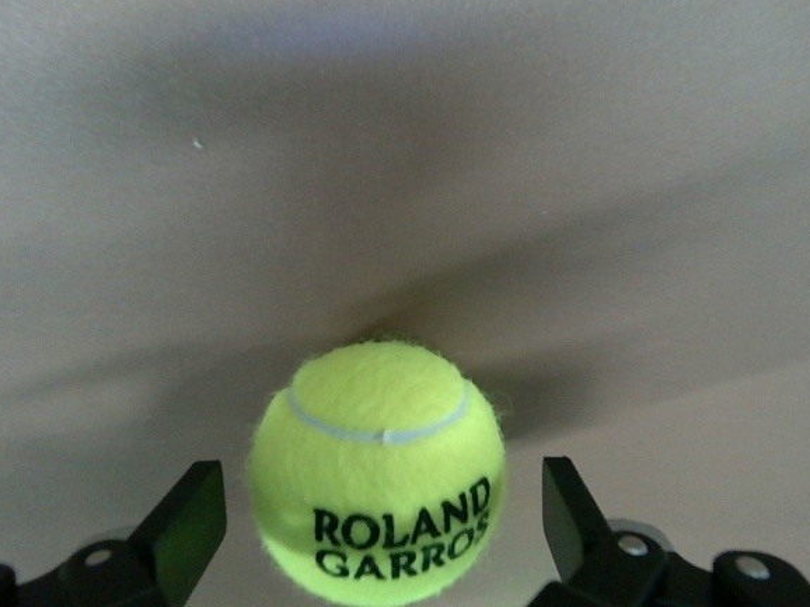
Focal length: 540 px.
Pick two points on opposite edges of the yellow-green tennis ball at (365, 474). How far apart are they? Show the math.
Physical size ≈ 6.5 cm
Endpoints: (248, 474), (505, 474)
Size in the image = 505 - 248 = 257 px
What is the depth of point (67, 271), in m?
0.15
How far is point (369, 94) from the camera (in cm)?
13.1
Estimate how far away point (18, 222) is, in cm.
14.6
